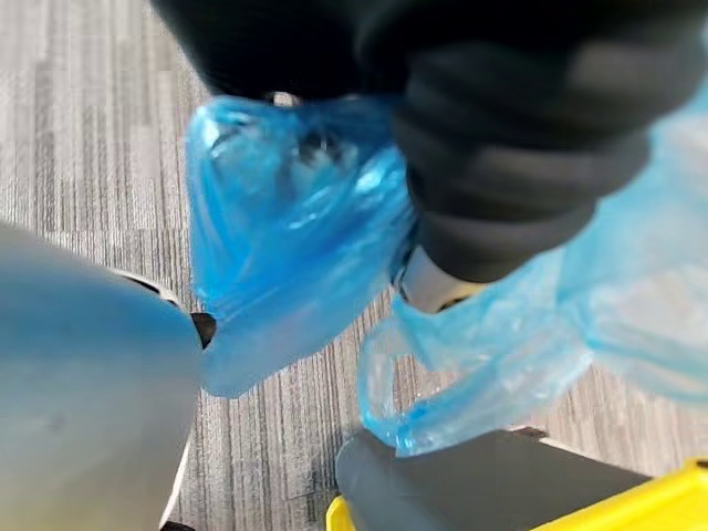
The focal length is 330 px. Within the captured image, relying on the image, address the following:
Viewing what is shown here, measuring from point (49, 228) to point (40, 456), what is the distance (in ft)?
1.937

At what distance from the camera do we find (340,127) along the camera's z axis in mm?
78

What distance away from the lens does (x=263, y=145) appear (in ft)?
0.262

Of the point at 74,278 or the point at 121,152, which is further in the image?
the point at 121,152

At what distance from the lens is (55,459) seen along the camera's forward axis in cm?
7.6

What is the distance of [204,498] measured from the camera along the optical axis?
0.510 m

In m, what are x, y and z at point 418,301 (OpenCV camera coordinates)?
(0.018, 0.009, 0.109)

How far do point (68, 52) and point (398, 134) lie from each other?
0.750 meters

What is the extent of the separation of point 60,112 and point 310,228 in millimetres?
672

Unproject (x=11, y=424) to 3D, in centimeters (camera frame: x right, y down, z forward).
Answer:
(-7.4, 3.1, 6.9)

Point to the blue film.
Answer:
[288,245]

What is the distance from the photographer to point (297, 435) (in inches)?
22.18

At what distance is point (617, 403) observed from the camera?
83.1cm

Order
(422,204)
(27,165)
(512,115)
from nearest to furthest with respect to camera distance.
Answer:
(512,115) → (422,204) → (27,165)

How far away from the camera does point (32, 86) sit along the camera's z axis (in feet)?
1.667

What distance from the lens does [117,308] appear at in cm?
8.1

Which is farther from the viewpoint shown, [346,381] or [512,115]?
[346,381]

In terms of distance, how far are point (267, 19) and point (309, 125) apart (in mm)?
23
